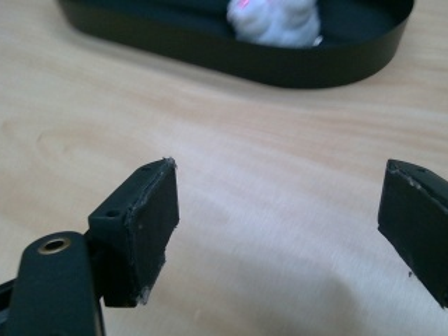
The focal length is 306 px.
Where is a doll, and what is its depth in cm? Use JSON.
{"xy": [276, 17], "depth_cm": 18.3}
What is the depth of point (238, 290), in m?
0.121
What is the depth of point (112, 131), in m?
0.178
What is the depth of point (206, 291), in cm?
12.1
